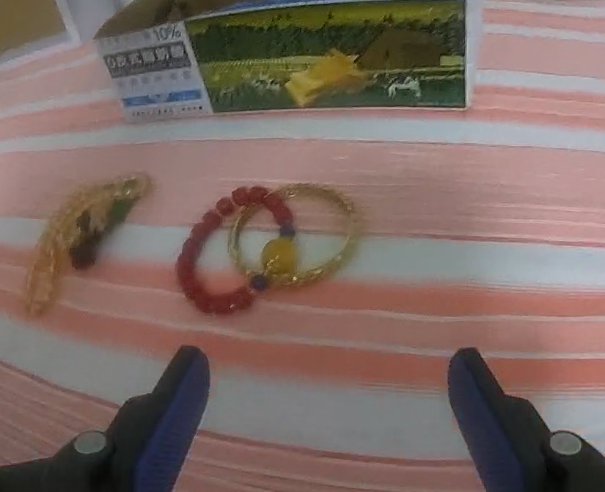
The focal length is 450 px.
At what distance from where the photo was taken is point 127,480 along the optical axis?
2.68 inches

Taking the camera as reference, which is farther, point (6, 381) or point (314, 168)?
point (314, 168)

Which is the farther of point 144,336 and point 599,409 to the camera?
point 144,336

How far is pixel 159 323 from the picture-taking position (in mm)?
202

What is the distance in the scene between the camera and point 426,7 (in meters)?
0.228

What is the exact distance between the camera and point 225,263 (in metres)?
0.220

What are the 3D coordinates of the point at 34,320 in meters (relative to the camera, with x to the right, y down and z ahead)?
(-0.148, 0.042, 0.215)

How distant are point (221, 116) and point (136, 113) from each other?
0.079 m

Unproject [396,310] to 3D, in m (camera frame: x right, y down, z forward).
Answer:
(0.039, 0.027, 0.185)

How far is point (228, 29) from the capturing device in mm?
266

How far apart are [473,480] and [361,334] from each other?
2.93 inches

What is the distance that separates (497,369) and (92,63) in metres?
0.550

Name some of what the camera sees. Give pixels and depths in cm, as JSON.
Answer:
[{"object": "box", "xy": [326, 55], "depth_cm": 26.9}]

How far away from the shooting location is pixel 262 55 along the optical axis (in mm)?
277

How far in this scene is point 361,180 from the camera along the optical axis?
0.804 feet

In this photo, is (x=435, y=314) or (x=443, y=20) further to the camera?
(x=443, y=20)

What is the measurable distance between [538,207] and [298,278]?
0.128 m

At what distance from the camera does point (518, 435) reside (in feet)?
0.247
